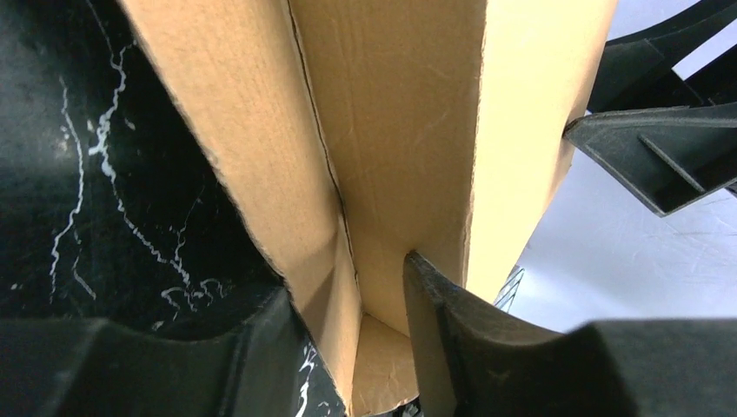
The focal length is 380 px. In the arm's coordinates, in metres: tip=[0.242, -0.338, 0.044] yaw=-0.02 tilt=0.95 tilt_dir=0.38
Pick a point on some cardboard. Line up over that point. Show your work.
Cardboard: at (400, 104)
Where the gripper would land: (344, 251)
Offset right in the picture ≈ -0.009 m (measured parallel to the ground, though from here the point appears right of the landing spot)
Offset up in the picture ≈ 0.067 m
Picture right, in the arm's axes = (cos(yaw), sin(yaw)) = (cos(-0.02), sin(-0.02)) = (1.000, -0.020)
Picture up, in the arm's axes = (-sin(yaw), cos(yaw)) = (0.020, 1.000)
Move = offset right · picture right + offset up · picture up = -0.009 · (1.000, -0.020) + 0.067 · (0.020, 1.000) = (-0.008, 0.067) m
New position = tip + move = (0.242, -0.338) + (-0.008, 0.067) = (0.234, -0.271) m
Distance to move = √((-0.008)² + 0.067²) = 0.067 m
Lined up before the move (within 0.02 m)? 0.067 ≥ 0.02, so no
